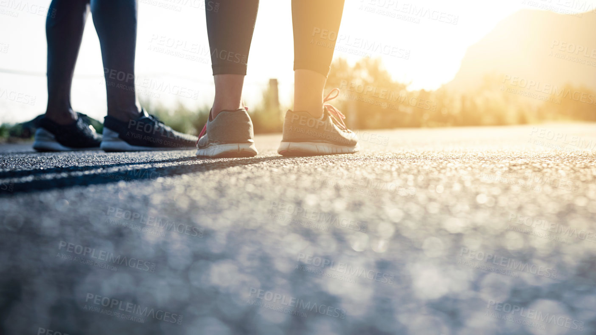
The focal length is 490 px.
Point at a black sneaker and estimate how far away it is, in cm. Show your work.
Pixel: (142, 134)
Edge pixels: (103, 132), (197, 138)
Size in pixels = sqrt((197 - 103)**2 + (138 - 132)**2) = 94 px
Actual size ~ 29.3 cm
Depth = focal length * actual size / size in pixels = 490 * 29.3 / 94 = 152.7 cm
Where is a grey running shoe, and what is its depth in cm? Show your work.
Pixel: (317, 133)
Edge pixels: (282, 135), (352, 131)
Size in pixels = sqrt((352 - 282)**2 + (135 - 131)**2) = 70 px
Actual size ~ 17.6 cm
Depth = focal length * actual size / size in pixels = 490 * 17.6 / 70 = 123.2 cm
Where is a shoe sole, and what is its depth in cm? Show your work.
Pixel: (125, 146)
Edge pixels: (101, 141), (192, 148)
Size in pixels = sqrt((192 - 101)**2 + (148 - 141)**2) = 91 px
Actual size ~ 27.8 cm
Depth = focal length * actual size / size in pixels = 490 * 27.8 / 91 = 149.7 cm
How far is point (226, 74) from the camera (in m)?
1.180
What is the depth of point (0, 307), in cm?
46.5
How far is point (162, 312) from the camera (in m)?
0.467
